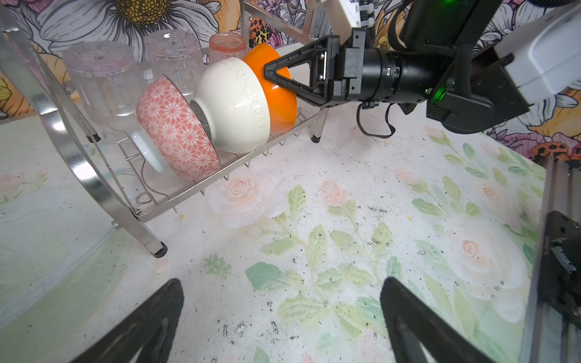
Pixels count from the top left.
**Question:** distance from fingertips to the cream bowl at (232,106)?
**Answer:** 7.2 in

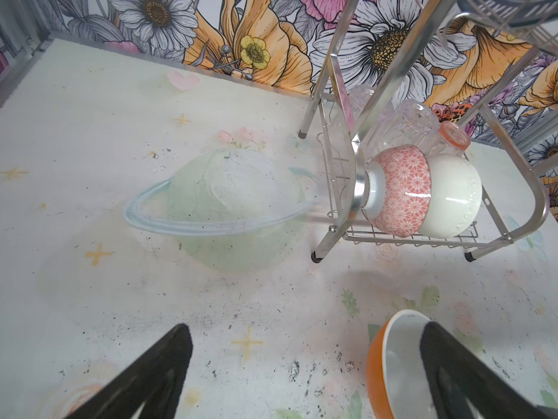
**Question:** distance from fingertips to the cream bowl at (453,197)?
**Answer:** 10.7 in

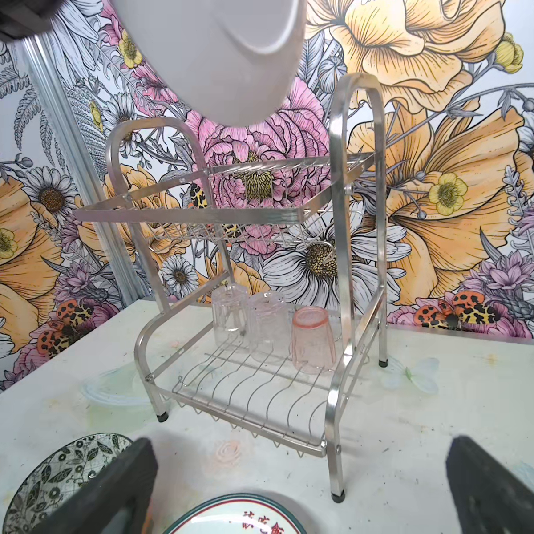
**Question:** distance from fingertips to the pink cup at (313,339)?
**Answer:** 13.6 in

